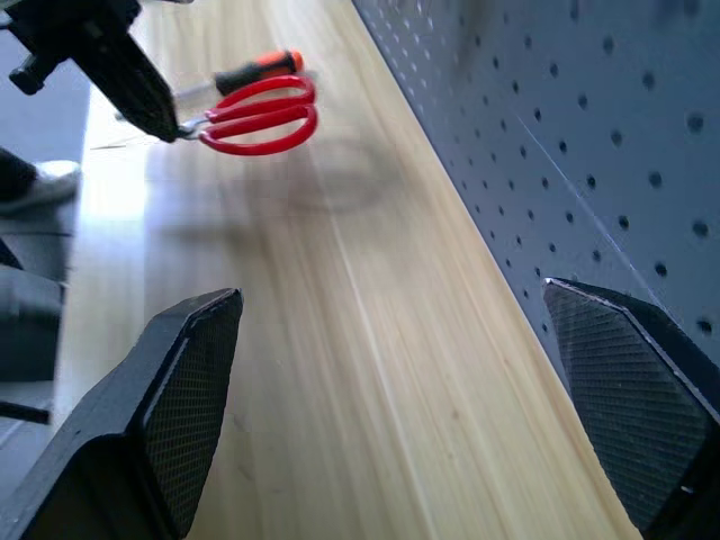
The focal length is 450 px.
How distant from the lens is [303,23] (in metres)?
0.495

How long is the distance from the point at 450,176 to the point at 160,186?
23.2 cm

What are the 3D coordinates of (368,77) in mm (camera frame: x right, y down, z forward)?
(14, -187, 431)

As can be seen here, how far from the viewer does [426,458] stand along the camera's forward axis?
0.772 feet

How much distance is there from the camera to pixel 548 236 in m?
0.238

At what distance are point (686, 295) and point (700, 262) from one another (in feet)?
0.047

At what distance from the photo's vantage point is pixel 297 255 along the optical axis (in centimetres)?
31.2

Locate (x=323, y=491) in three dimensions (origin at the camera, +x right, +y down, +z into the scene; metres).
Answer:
(-0.016, 0.114, 0.228)

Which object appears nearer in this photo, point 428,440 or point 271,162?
point 428,440

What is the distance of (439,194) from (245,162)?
16.0cm

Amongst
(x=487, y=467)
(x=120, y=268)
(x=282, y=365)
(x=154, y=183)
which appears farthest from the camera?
(x=154, y=183)

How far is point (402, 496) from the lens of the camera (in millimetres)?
225

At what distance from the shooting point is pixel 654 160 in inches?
6.25

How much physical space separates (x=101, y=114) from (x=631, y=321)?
1.533ft

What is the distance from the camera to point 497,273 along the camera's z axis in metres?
0.303

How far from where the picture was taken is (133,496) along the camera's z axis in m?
0.062

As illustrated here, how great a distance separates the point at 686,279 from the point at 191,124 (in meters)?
0.313

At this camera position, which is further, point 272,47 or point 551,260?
point 272,47

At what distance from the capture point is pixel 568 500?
223 millimetres

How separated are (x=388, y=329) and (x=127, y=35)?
235mm

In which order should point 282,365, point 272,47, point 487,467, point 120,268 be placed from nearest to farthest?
1. point 487,467
2. point 282,365
3. point 120,268
4. point 272,47

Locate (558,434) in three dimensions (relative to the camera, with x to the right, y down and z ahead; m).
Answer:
(0.112, 0.091, 0.241)

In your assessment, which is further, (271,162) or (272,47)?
(272,47)
